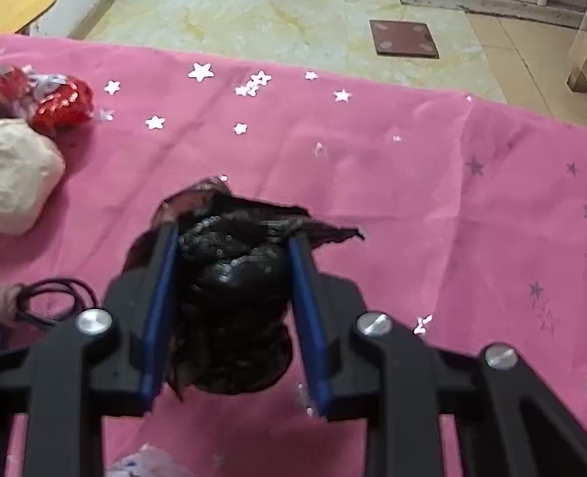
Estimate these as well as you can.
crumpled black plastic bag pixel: (231, 301)
